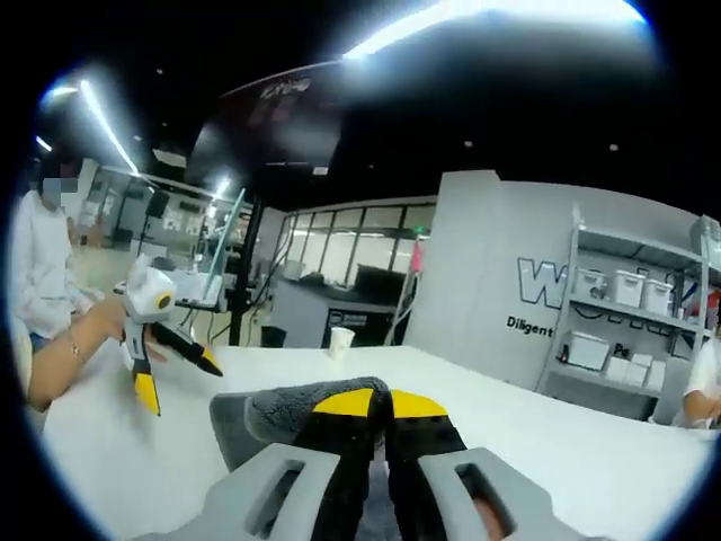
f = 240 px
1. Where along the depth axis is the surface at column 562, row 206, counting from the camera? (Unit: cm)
About 189.0 centimeters from the camera.
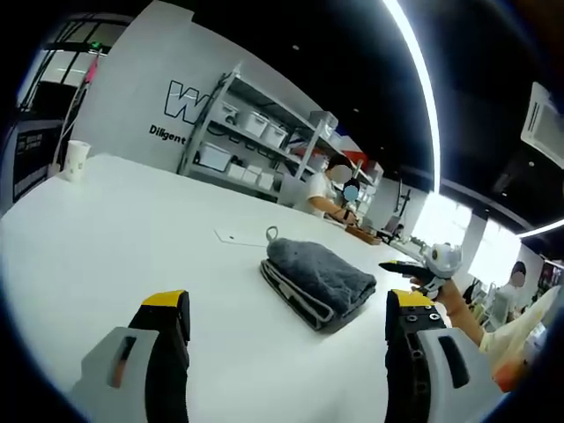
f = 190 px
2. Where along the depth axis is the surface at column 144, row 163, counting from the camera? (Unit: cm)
About 181.6 centimeters from the camera.
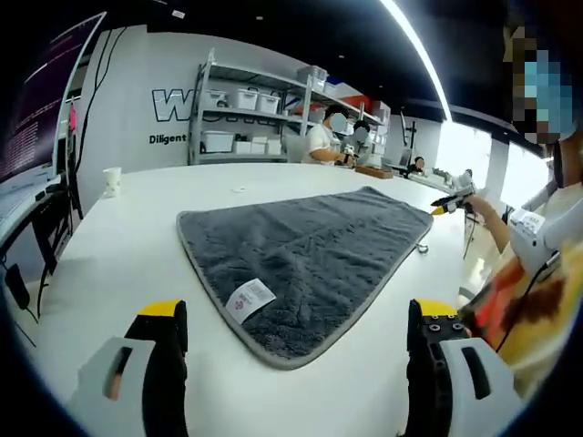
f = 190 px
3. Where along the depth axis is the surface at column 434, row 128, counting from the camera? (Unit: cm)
About 416.9 centimeters from the camera.
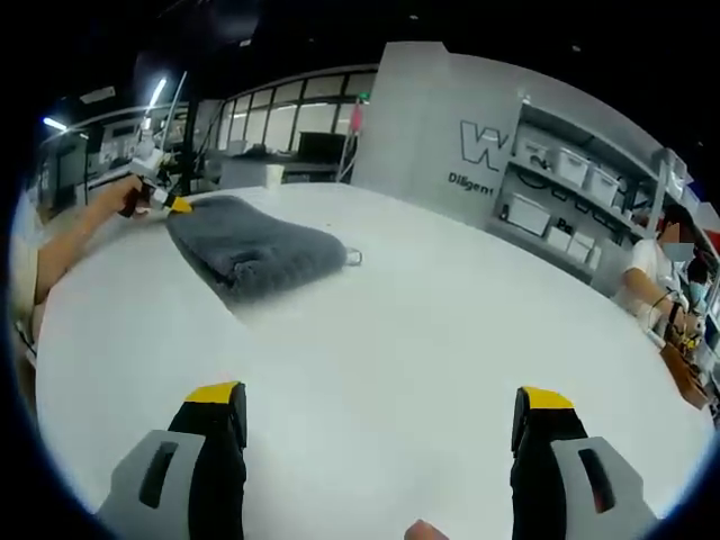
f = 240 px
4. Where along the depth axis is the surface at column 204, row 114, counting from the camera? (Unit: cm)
About 369.0 centimeters from the camera.
